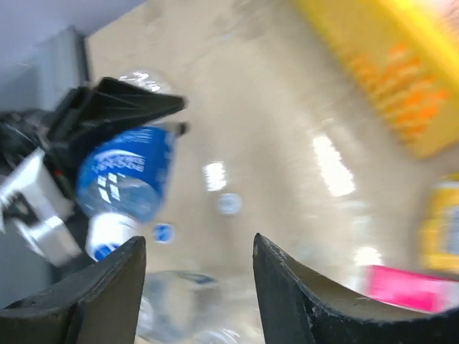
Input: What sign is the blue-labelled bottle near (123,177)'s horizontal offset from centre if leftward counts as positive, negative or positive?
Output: positive
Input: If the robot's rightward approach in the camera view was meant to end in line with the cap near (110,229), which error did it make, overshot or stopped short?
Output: overshot
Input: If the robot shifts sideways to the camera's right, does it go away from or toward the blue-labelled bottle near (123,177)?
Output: away from
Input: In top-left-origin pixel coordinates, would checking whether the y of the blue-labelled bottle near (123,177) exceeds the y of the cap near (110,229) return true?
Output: no
